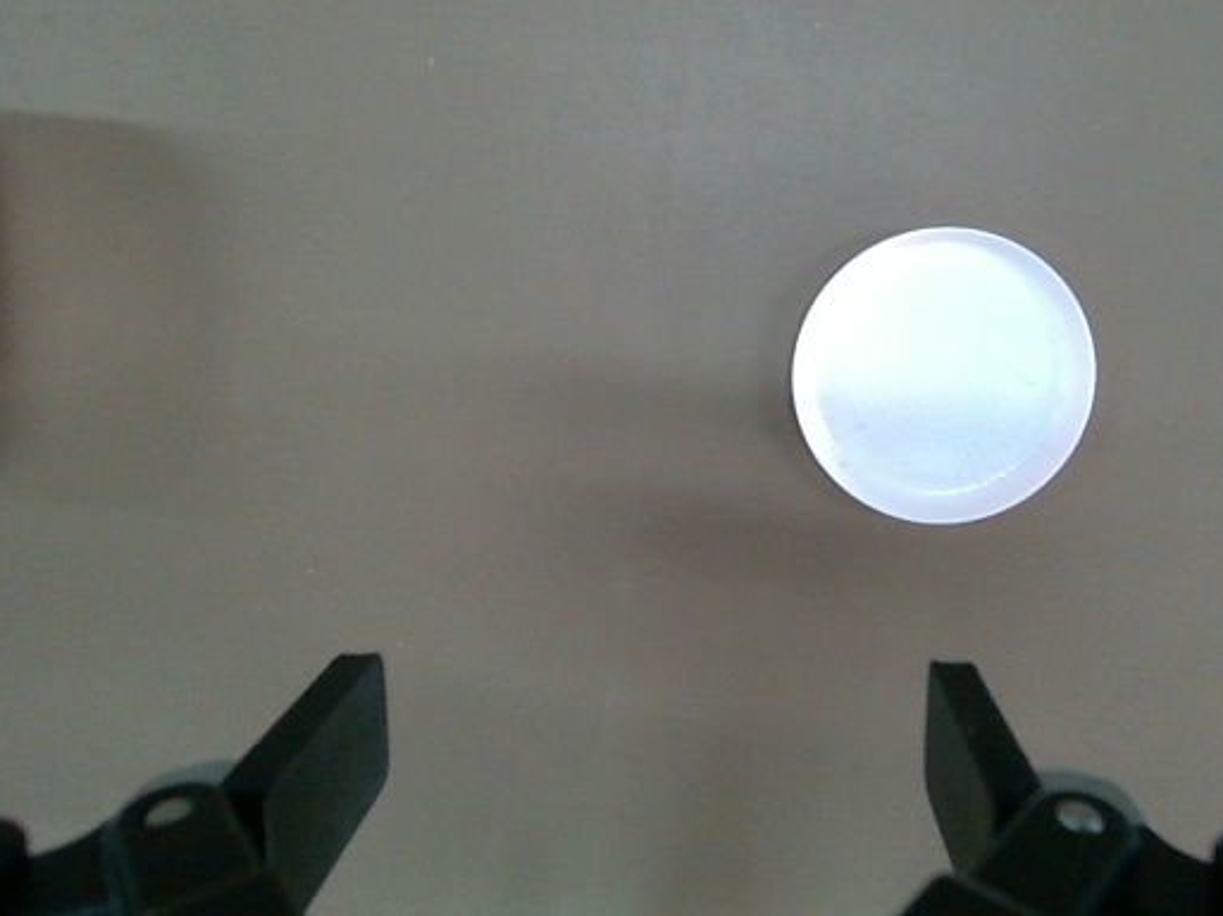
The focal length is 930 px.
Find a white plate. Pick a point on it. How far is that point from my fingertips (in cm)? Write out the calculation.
Where the fingertips would meet: at (665, 683), depth ~ 16.4 cm
White plate: at (945, 354), depth ~ 58.0 cm
Forward = object depth - fingertip depth = 58.0 - 16.4 = 41.6 cm
Right of the fingertips ~ 14.8 cm
Down from the fingertips ~ -5.5 cm
Distance = sqrt(forward**2 + right**2 + down**2) = sqrt(41.6**2 + 14.8**2 + (-5.5)**2) = 44.5 cm
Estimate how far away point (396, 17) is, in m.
0.58
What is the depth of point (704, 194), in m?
0.58
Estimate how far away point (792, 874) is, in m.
0.64
